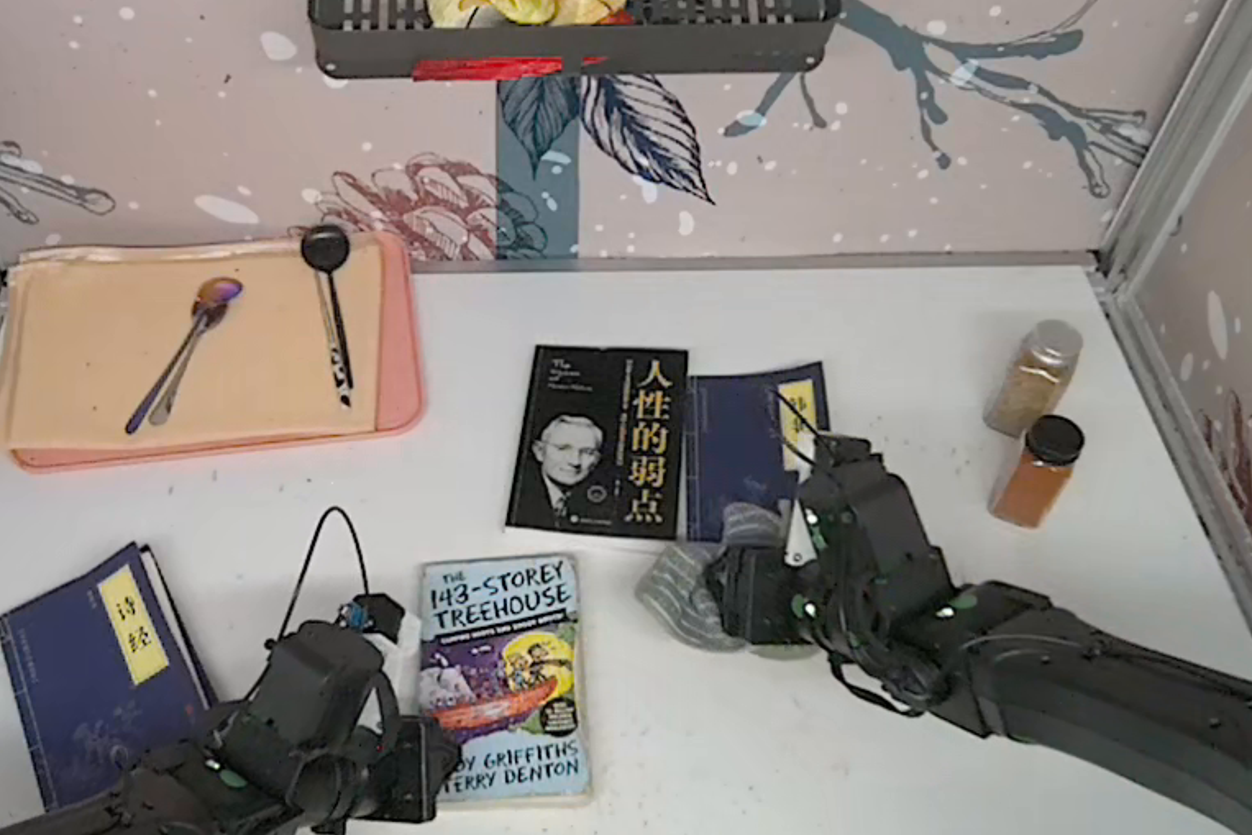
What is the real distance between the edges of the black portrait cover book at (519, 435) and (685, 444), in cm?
14.8
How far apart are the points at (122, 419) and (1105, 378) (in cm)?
93.9
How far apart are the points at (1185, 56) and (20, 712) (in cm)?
116.2
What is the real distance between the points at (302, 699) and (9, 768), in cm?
35.0
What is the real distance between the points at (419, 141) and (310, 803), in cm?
67.6
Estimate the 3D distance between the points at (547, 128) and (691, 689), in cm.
55.7
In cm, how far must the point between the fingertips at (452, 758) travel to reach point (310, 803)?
17.9
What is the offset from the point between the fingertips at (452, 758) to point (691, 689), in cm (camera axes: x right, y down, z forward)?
18.3, -4.0, 4.0
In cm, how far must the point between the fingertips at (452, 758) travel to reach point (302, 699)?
22.9
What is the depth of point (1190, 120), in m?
1.11
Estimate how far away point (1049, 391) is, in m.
1.04
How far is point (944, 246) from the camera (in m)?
1.28
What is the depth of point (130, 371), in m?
1.15
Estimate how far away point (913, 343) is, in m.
1.17
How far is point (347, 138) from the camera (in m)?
1.17
